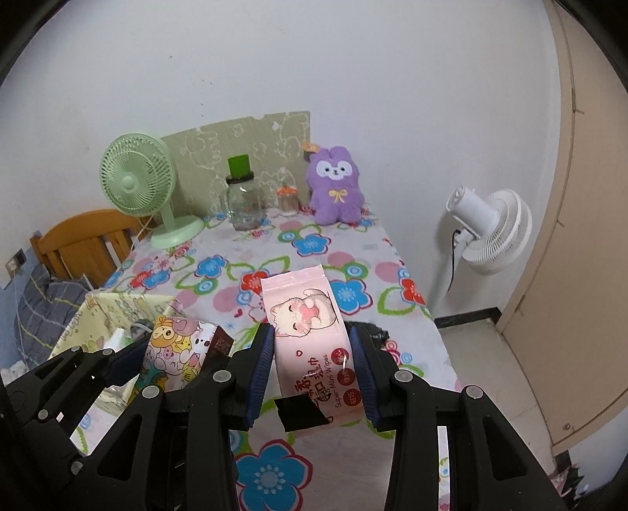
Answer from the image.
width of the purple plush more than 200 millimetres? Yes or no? No
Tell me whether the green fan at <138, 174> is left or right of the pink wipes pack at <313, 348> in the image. left
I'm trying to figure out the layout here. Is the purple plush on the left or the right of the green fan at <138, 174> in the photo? right
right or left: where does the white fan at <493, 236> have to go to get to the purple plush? left
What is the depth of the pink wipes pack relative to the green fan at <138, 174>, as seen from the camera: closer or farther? closer
